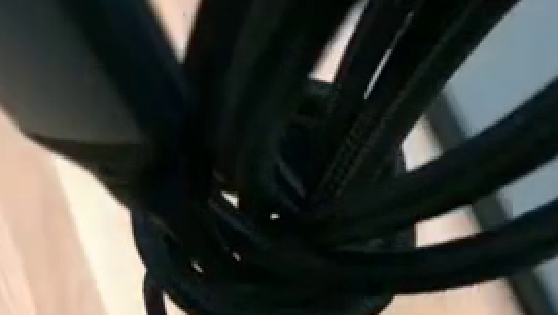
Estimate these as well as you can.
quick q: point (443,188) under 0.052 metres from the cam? no
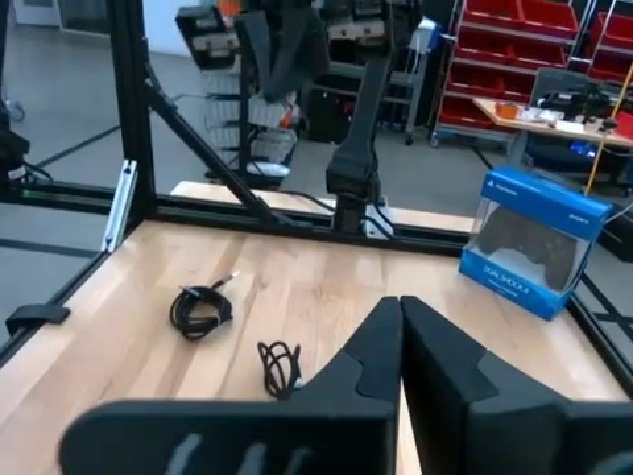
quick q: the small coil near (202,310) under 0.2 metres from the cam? no
